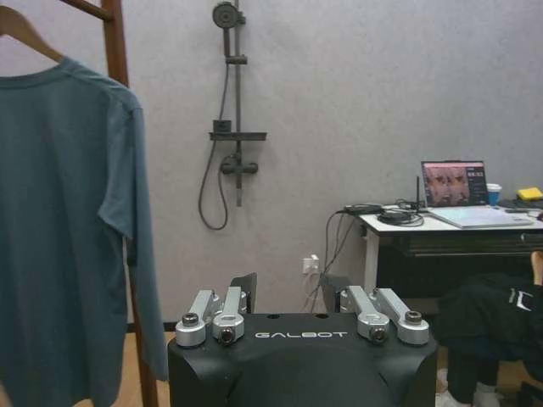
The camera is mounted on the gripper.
For this image, determine the depth of the point at (206, 123).
Options: 4 feet | 2 feet
4 feet
what depth is the point at (283, 203) at
Options: 5 feet | 8 feet
5 feet
Out of the point at (159, 168) and the point at (415, 238), which one is the farther away?
Options: the point at (415, 238) | the point at (159, 168)
the point at (159, 168)
Distance of the point at (159, 168) relative to the point at (474, 177)?
Options: 9 feet | 19 feet | 38 feet | 5 feet
5 feet
Report the depth value at the point at (145, 70).
Options: 2 feet | 4 feet | 7 feet | 3 feet
4 feet
